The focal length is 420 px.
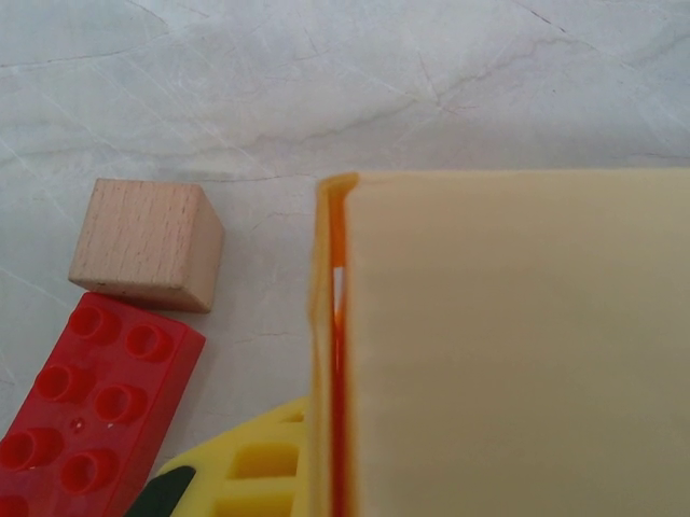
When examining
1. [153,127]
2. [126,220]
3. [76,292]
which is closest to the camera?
[126,220]

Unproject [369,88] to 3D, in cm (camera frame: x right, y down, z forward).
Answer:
(1.2, -6.8, 16.6)

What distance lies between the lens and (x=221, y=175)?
15.1 centimetres

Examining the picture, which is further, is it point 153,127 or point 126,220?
point 153,127

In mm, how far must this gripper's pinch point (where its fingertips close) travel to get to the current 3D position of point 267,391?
40

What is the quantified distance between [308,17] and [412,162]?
0.269 ft

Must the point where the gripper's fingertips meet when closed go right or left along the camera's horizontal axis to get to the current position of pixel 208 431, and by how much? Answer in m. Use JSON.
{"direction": "left", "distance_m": 0.038}

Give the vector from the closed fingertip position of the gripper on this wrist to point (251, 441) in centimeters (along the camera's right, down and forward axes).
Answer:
(-1.5, -0.5, -2.3)

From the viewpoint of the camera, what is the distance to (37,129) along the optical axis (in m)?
0.157

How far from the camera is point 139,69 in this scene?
16.7 centimetres

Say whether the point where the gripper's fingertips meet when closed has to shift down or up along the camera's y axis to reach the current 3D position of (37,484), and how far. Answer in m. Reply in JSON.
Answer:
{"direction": "down", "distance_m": 0.017}

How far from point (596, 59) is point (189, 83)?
0.549 feet

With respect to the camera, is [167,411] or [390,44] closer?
[167,411]

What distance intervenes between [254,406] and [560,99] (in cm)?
16.1

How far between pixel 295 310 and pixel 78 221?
0.082m

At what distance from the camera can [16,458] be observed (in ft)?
0.324

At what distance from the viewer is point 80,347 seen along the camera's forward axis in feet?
0.355

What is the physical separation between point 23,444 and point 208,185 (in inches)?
3.58

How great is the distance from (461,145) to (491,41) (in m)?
0.056

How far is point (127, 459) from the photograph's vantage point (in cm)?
10.2

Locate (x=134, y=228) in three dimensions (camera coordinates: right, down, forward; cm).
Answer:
(-5.4, -0.8, 11.0)

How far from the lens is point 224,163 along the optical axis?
0.153 meters

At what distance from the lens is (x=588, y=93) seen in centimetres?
16.8

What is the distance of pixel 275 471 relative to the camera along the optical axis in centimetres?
7.1

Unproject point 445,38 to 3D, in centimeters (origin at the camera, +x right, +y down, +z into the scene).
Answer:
(4.5, -9.3, 17.7)

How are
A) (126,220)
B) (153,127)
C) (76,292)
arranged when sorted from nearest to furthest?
(126,220)
(76,292)
(153,127)
